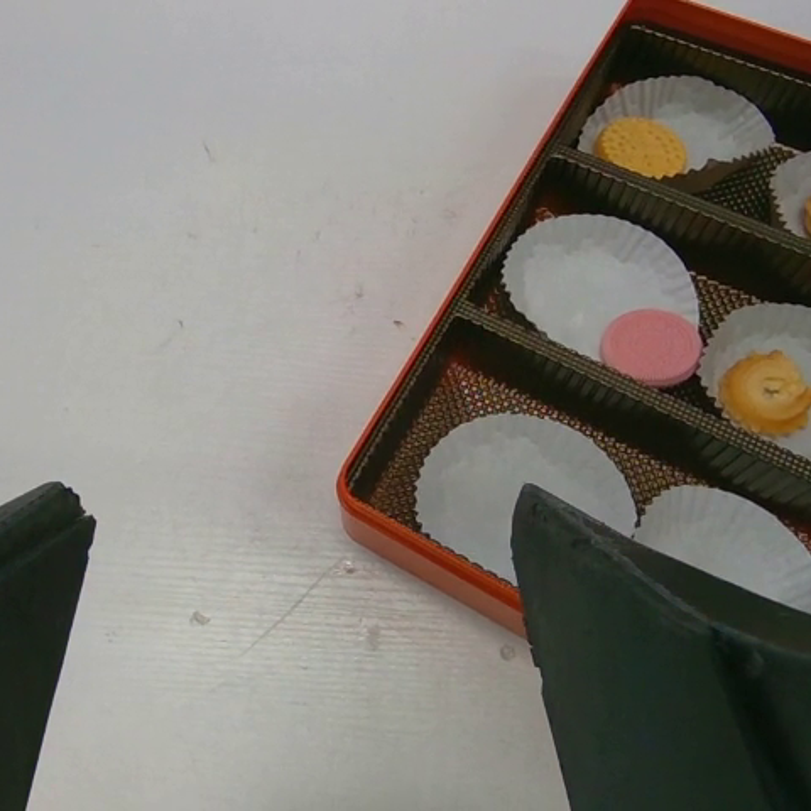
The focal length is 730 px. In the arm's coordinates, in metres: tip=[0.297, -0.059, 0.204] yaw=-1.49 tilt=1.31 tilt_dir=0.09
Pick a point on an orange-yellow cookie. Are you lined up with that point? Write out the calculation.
Orange-yellow cookie: pixel (636, 142)
Spot straight below the gripper: (331, 630)
Gap right in the picture ~ 0.165 m
Gap up in the picture ~ 0.251 m
Picture right, in the arm's axes = (cos(yaw), sin(yaw)) = (cos(-1.49), sin(-1.49)) = (0.081, -0.997)
Picture up, in the arm's axes = (-sin(yaw), cos(yaw)) = (0.997, 0.081)
Move = gap right * picture right + gap up * picture up = 0.165 * (0.081, -0.997) + 0.251 * (0.997, 0.081) = (0.264, -0.144) m
Target = tip + move = (0.297, -0.059) + (0.264, -0.144) = (0.561, -0.203) m
Length of the move = sqrt(0.264**2 + (-0.144)**2) = 0.301 m
Lined up (within 0.02 m)? 0.301 >= 0.02, so no
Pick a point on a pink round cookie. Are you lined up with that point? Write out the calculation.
Pink round cookie: pixel (651, 345)
Spot straight below the gripper: (331, 630)
Gap right in the picture ~ 0.153 m
Gap up in the picture ~ 0.128 m
Picture right, in the arm's axes = (cos(yaw), sin(yaw)) = (cos(-1.49), sin(-1.49)) = (0.081, -0.997)
Picture up, in the arm's axes = (-sin(yaw), cos(yaw)) = (0.997, 0.081)
Move = gap right * picture right + gap up * picture up = 0.153 * (0.081, -0.997) + 0.128 * (0.997, 0.081) = (0.140, -0.142) m
Target = tip + move = (0.297, -0.059) + (0.140, -0.142) = (0.437, -0.201) m
Length of the move = sqrt(0.140**2 + (-0.142)**2) = 0.199 m
Lined up (within 0.02 m)? 0.199 >= 0.02, so no
